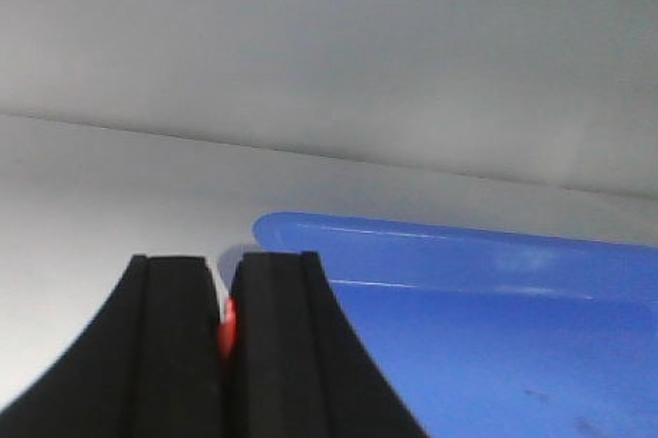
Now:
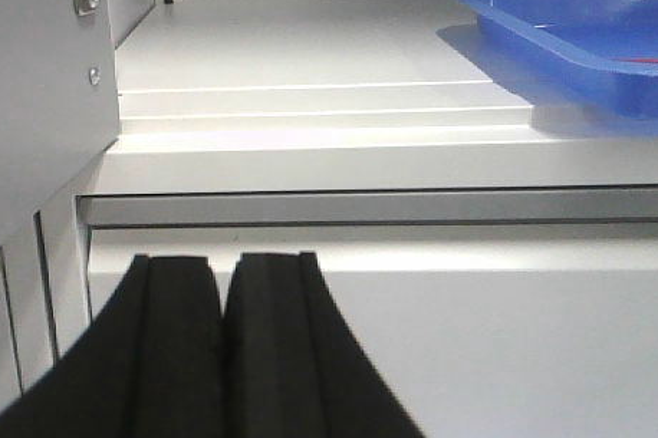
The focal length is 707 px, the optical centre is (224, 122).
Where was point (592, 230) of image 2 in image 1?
out of view
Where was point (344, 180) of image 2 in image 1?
out of view
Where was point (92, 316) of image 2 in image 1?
out of view
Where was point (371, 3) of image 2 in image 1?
[123, 157]
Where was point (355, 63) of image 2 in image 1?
hidden
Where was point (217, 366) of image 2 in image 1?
on the gripper
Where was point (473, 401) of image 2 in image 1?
out of view
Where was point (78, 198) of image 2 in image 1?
out of view
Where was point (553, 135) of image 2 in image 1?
out of view
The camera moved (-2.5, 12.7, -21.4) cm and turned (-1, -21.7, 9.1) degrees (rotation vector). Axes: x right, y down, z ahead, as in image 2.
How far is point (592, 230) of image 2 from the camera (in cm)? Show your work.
In image 1: out of view, so can't triangulate
Depth by eye ≈ 36.6 cm
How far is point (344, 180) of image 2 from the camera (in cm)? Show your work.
In image 1: out of view, so can't triangulate
Depth by eye ≈ 35.9 cm
